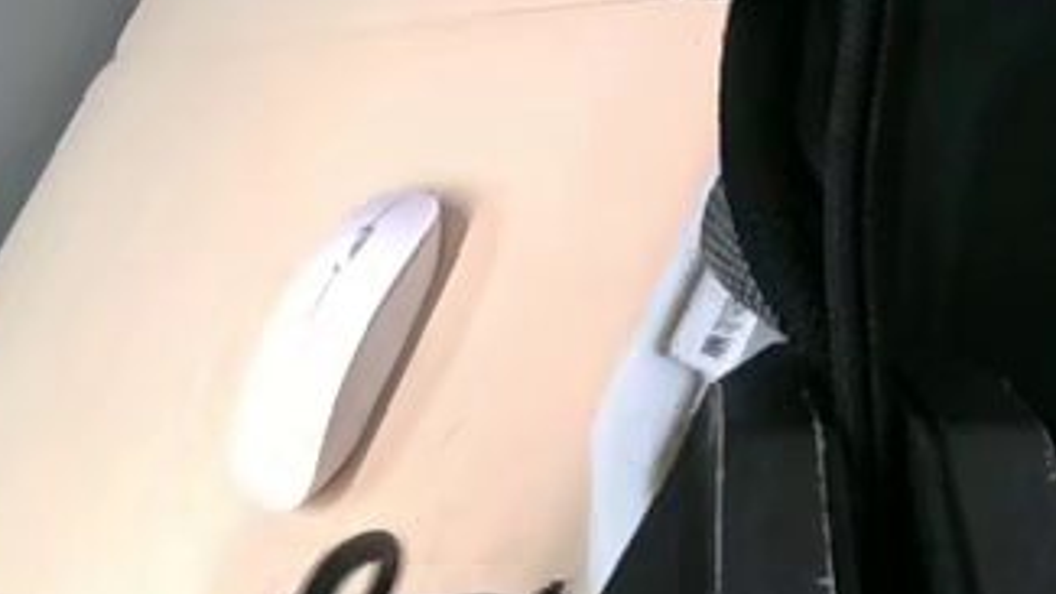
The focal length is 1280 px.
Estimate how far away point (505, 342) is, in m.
0.344
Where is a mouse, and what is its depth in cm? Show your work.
Pixel: (342, 319)
Opposite edges: (251, 499), (410, 194)
Apparent span = √((410 - 251)² + (499 - 194)²) = 344 px
True span ≈ 10.3 cm
Distance from the camera = focal length × true span / apparent span = 1280 × 10.3 / 344 = 38.3 cm
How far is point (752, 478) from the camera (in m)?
0.073
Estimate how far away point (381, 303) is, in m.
0.371
